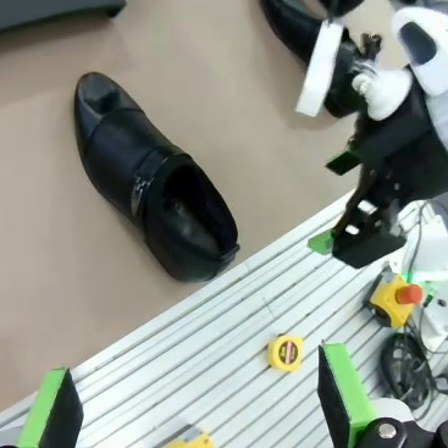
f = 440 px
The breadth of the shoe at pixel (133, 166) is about 96 millimetres.
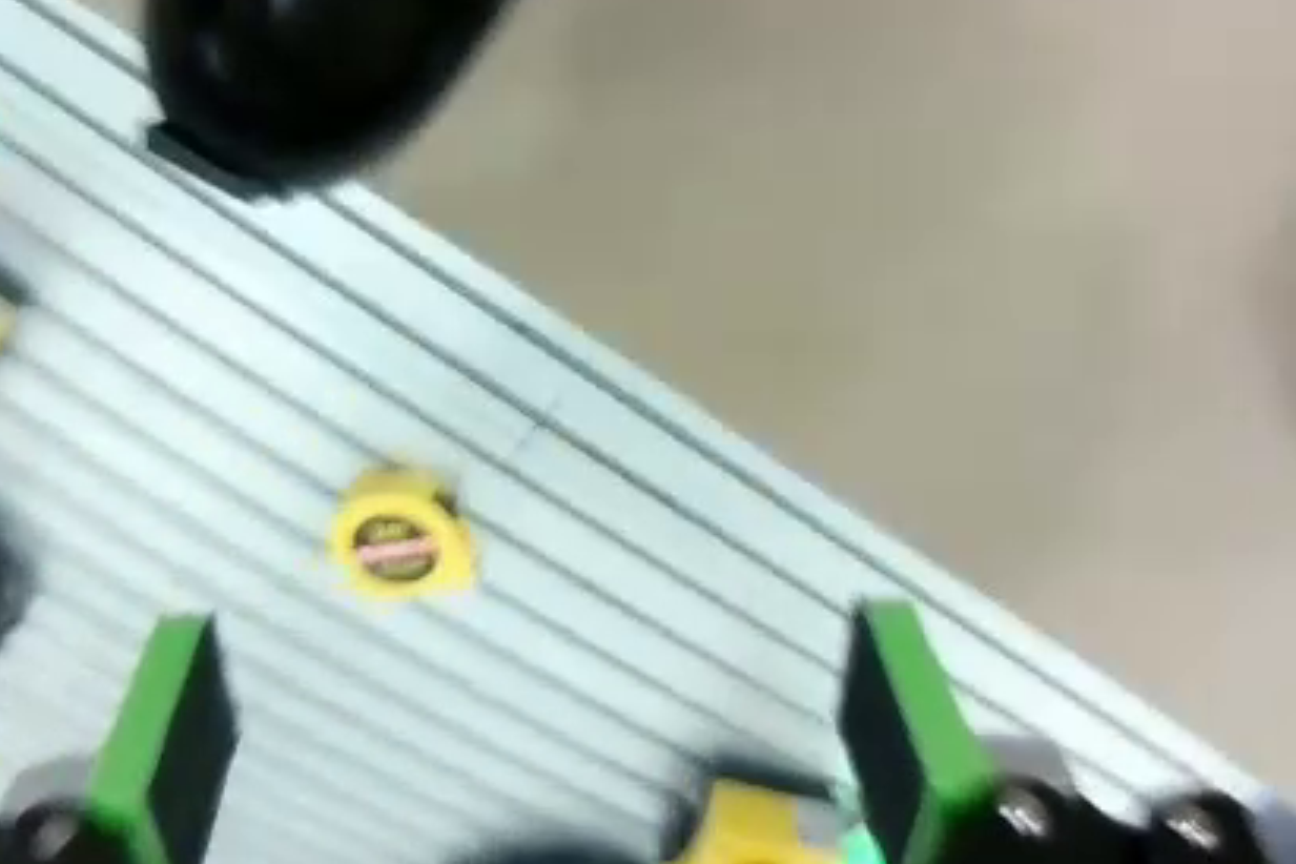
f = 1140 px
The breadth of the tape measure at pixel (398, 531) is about 60 millimetres.
